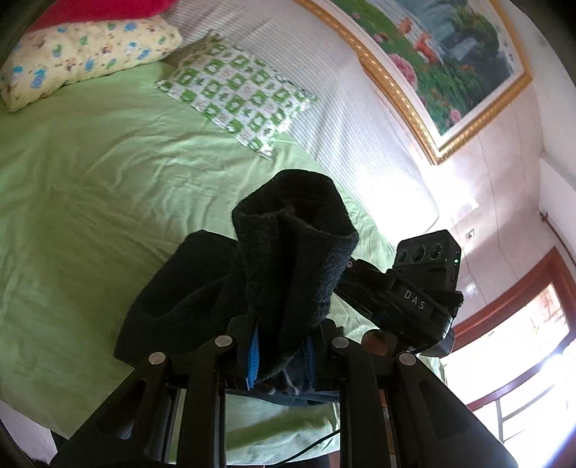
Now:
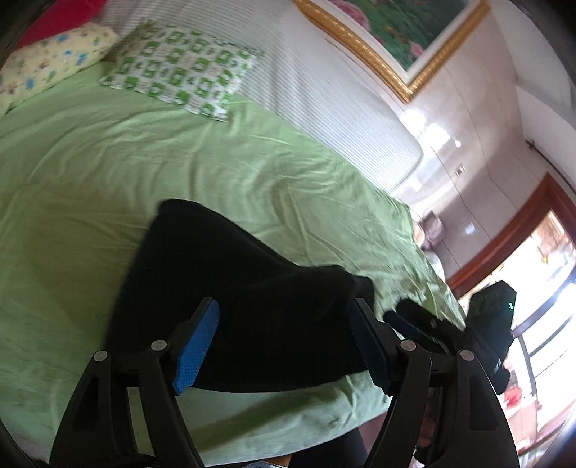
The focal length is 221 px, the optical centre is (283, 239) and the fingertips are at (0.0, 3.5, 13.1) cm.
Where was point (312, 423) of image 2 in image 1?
[301, 442]
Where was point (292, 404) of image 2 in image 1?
[291, 424]
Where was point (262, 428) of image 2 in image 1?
[266, 439]
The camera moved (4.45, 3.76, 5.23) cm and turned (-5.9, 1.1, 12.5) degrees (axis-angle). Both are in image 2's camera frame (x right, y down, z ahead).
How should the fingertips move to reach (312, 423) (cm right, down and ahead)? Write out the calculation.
Same point in image 1: (301, 442)
Lens distortion: too large to triangulate
Estimated depth ≈ 16.8 cm
Right of the camera ≈ 3.0 cm
Down from the camera ≈ 19.0 cm
Offset = (right, down, depth) - fingertips = (3.0, 19.0, 16.8) - (0.0, 3.5, 13.1) = (3.0, 15.5, 3.7) cm
Would closing now pinch that exact spot? no
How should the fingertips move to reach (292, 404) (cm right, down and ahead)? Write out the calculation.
Same point in image 1: (291, 424)
Lens distortion: too large to triangulate
Estimated depth ≈ 18.0 cm
Right of the camera ≈ 0.9 cm
Down from the camera ≈ 16.8 cm
Offset = (right, down, depth) - fingertips = (0.9, 16.8, 18.0) - (0.0, 3.5, 13.1) = (0.9, 13.3, 4.9) cm
Would closing now pinch that exact spot? no
